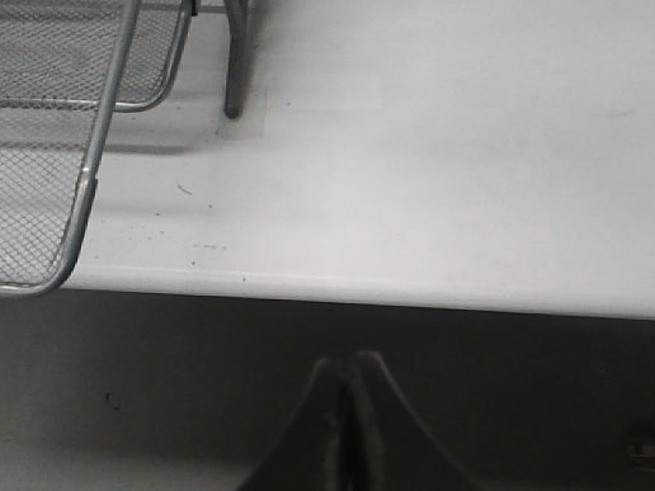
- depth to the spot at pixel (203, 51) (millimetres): 427
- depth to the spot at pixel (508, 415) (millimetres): 1012
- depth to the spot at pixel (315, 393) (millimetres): 96
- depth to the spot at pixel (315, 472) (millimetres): 75
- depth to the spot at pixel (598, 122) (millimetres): 384
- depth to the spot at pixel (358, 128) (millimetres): 395
